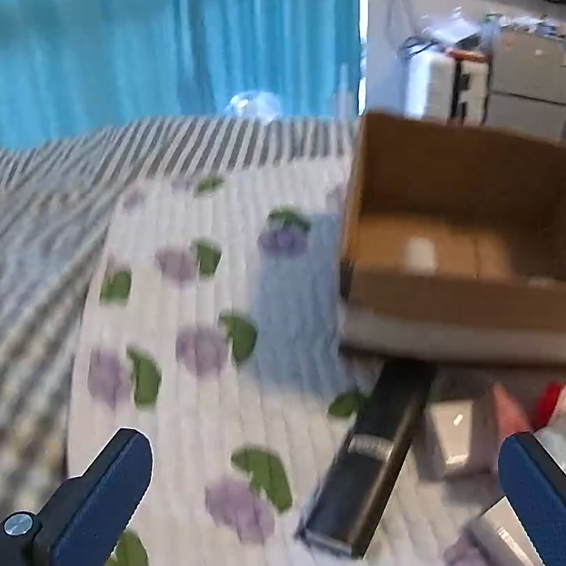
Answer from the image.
the black remote control is the destination; in depth from the camera, the cardboard box near <484, 246> goes closer
The black remote control is the target; the vertical direction the cardboard box near <484, 246> needs to travel in the image is down.
The photo shows the cardboard box near <484, 246>, relative to the black remote control, on the right.
